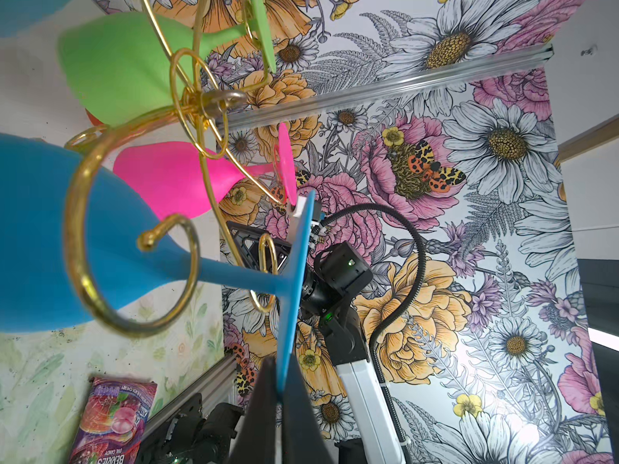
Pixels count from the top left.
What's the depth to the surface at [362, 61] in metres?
~0.714 meters
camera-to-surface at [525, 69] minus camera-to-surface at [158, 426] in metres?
~0.287 meters
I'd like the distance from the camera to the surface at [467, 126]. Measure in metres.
~0.796 meters
